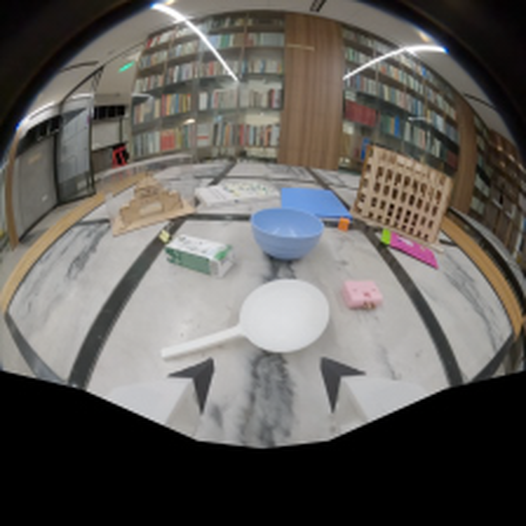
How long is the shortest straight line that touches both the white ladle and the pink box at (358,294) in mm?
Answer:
65 mm
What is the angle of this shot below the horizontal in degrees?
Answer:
35°
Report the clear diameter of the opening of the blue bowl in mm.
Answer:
142 mm
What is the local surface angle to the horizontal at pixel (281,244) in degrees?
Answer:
73°
